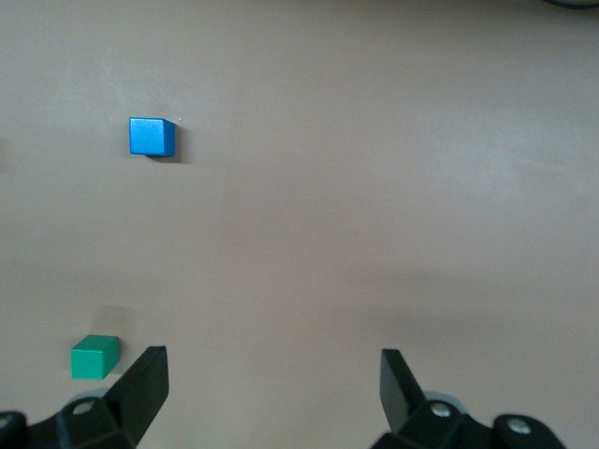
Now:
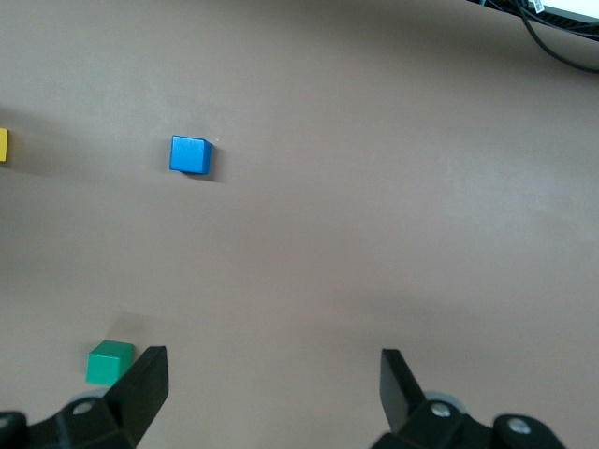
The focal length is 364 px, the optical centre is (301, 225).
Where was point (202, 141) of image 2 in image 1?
[161, 121]
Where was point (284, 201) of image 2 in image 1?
[256, 177]
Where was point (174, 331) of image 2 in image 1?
[157, 320]
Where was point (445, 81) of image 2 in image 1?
[416, 34]
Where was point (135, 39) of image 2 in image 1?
[81, 18]
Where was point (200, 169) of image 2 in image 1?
[163, 151]
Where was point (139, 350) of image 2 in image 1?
[124, 342]
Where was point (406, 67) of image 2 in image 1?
[373, 22]
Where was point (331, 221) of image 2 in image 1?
[307, 194]
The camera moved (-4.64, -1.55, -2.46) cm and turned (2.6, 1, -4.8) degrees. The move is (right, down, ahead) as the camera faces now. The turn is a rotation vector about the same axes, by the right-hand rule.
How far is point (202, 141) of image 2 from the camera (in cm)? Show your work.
Same point in image 1: (161, 121)
Lens distortion: small
Without the rotation = (161, 121) rotated by (-2.6, -1, 4.8) degrees = (164, 127)
Parallax in x = 164 - 202 = -38 px
Pixels from centre = 164 - 301 = -137 px
Depth = (focal length * move right - pixels from centre * move ahead) / parallax = (364 * (-4.64) - (-137) * (-2.46)) / (-38) = (-1688.96 - 337.02) / (-38) = -2025.98 / (-38) = 53.3 cm
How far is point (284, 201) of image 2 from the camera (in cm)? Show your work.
Same point in image 1: (256, 177)
Lens distortion: small
Without the rotation = (256, 177) rotated by (-2.6, -1, 4.8) degrees = (253, 190)
Parallax in x = 253 - 284 = -31 px
Pixels from centre = 253 - 301 = -48 px
Depth = (focal length * move right - pixels from centre * move ahead) / parallax = (364 * (-4.64) - (-48) * (-2.46)) / (-31) = (-1688.96 - 118.08) / (-31) = -1807.04 / (-31) = 58.3 cm
